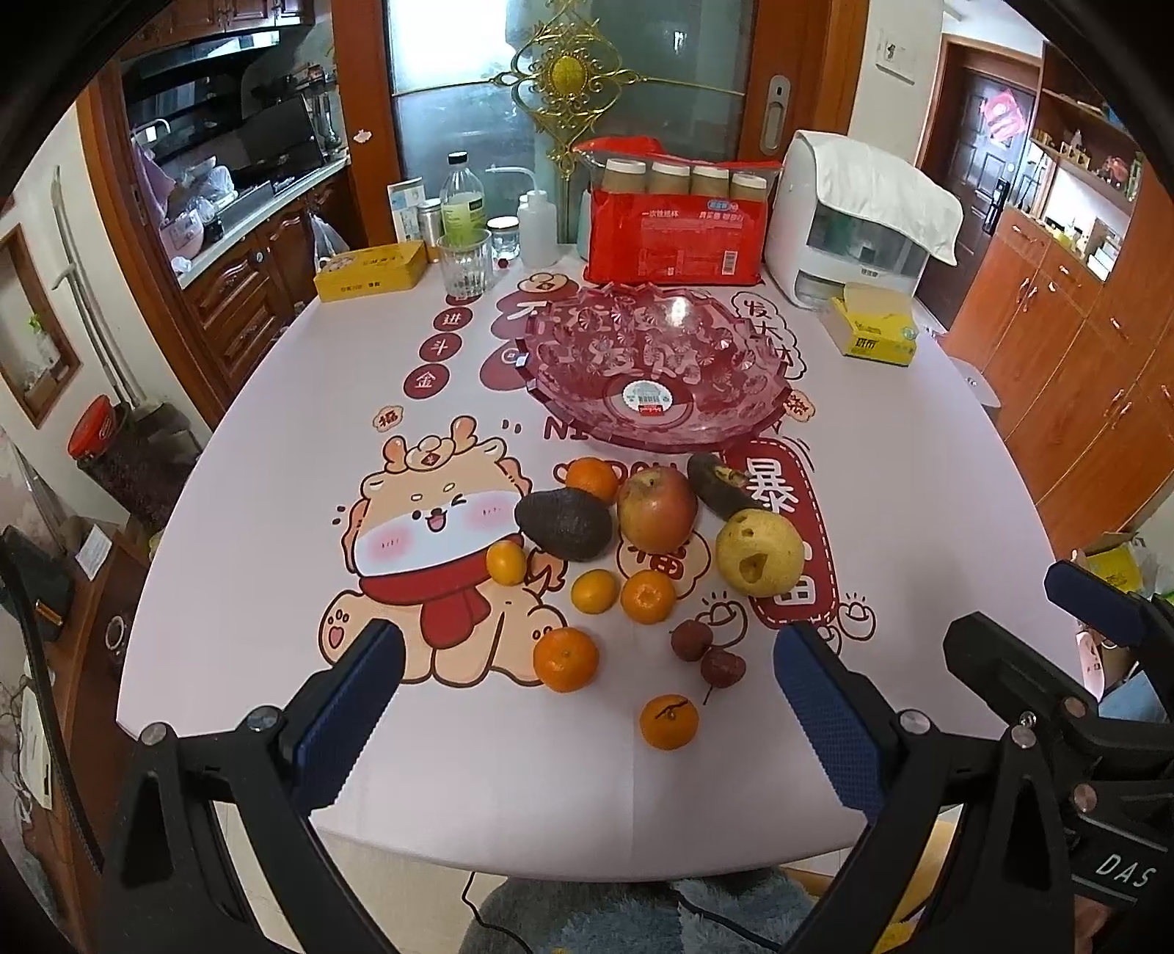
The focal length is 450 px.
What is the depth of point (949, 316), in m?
1.87
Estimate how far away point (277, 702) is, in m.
0.28
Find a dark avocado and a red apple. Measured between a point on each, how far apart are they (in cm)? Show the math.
Dark avocado: pixel (569, 521), depth ≈ 33.5 cm
Red apple: pixel (658, 501), depth ≈ 33.9 cm
Offset across the image ≈ 6.9 cm
Depth offset = 33.9 - 33.5 = 0.4 cm
Straight-line distance = √(offset across the image² + depth offset²) = √(6.9² + 0.4²) = 6.9 cm
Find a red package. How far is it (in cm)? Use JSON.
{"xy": [646, 236], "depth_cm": 56.2}
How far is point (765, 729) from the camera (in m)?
0.29
